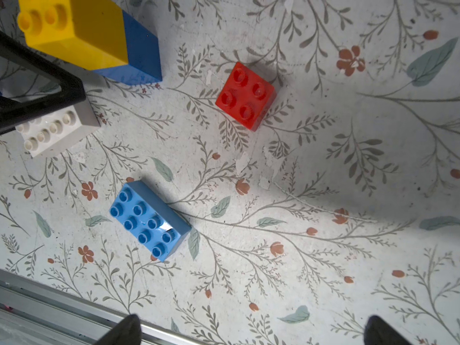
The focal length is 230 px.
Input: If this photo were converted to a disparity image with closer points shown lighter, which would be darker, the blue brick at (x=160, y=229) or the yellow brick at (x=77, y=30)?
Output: the blue brick
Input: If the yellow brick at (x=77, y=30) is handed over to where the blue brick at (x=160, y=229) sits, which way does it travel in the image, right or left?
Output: right
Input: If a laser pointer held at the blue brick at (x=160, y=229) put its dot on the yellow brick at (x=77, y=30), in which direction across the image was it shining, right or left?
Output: left
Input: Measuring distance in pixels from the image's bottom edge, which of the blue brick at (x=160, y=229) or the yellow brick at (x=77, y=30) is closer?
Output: the blue brick
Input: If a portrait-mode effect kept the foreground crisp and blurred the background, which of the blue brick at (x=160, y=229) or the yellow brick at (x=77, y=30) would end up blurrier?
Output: the blue brick
